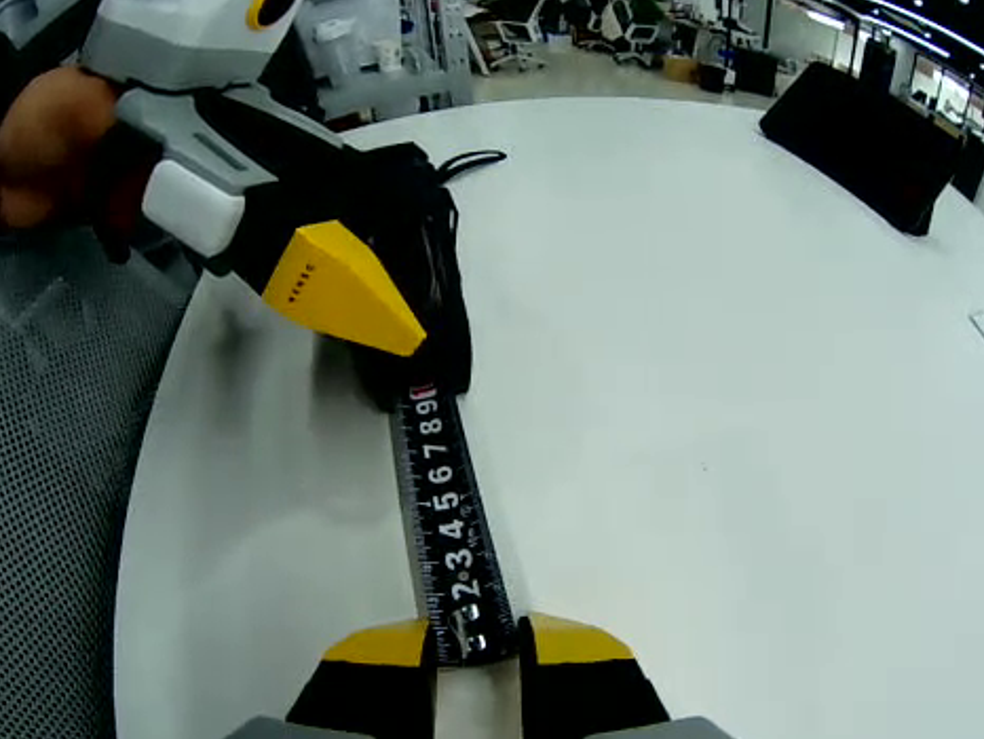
check: width of the tape measure < 10 millimetres?
no
